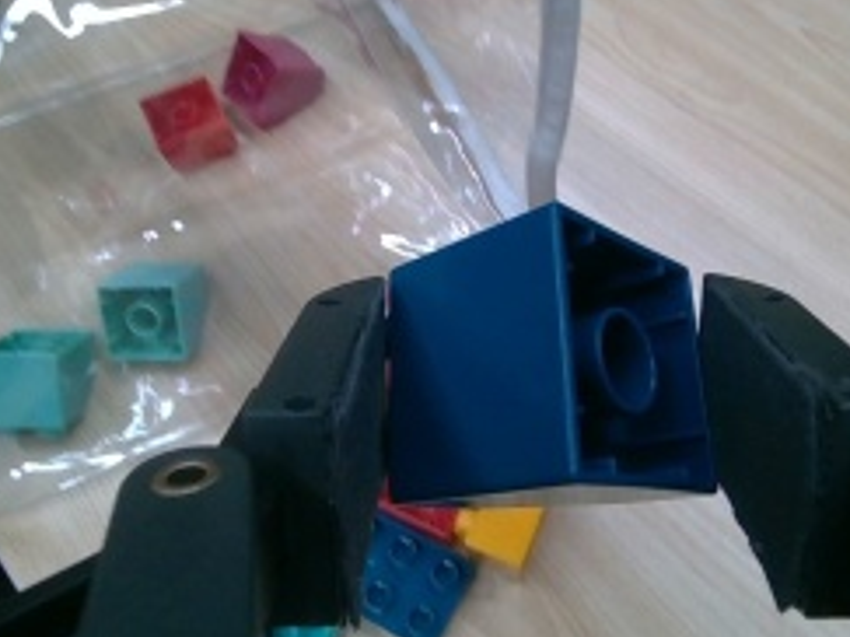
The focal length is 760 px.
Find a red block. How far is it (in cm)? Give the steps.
Pixel: (180, 110)
Edge pixels: (174, 89), (207, 163)
Size in the image = sqrt((207 - 174)^2 + (163 - 89)^2) = 81 px
True size: about 3.5 cm
Depth = focal length * true size / size in the image = 760 * 3.5 / 81 = 32.8 cm
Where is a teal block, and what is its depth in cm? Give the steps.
Pixel: (155, 292)
Edge pixels: (152, 264), (152, 358)
Size in the image = 358 - 264 = 94 px
True size: about 3.7 cm
Depth = focal length * true size / size in the image = 760 * 3.7 / 94 = 29.9 cm
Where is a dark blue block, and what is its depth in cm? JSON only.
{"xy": [418, 572], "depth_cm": 25.1}
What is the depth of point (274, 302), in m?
0.312
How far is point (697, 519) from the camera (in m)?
0.266
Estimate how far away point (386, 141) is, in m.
0.352
